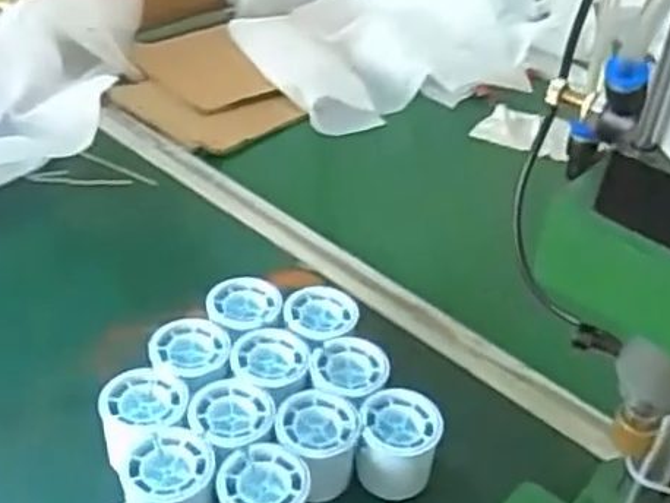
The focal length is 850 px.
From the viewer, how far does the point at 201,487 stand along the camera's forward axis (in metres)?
0.522

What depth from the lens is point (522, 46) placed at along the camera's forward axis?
3.821 ft

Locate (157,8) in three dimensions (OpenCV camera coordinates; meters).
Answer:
(-0.237, -0.326, 1.144)

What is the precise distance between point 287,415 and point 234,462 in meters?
0.051

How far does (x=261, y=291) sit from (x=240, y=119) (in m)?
0.345

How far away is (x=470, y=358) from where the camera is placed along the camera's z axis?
69.2 cm

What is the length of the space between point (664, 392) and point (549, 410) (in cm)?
31.7

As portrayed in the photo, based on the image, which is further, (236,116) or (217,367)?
(236,116)

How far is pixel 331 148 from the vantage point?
3.203 ft

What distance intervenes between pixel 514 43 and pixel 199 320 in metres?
0.726

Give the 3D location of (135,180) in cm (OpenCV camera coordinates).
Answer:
(-19.7, -7.0, 85.2)

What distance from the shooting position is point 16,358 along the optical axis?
2.215 feet

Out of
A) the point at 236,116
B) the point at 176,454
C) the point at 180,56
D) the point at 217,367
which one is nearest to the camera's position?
the point at 176,454

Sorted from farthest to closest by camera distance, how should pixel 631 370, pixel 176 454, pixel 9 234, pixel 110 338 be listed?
1. pixel 9 234
2. pixel 110 338
3. pixel 176 454
4. pixel 631 370

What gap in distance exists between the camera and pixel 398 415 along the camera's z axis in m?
0.578

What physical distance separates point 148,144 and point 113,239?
0.509 feet

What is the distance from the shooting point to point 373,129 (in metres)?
0.993

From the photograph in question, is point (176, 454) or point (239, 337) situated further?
point (239, 337)

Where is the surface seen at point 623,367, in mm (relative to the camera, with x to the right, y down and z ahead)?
(122, 49, 356)

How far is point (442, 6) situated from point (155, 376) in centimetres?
72.8

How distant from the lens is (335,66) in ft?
3.452

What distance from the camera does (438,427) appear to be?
0.563m

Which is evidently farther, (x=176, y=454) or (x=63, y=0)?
(x=63, y=0)
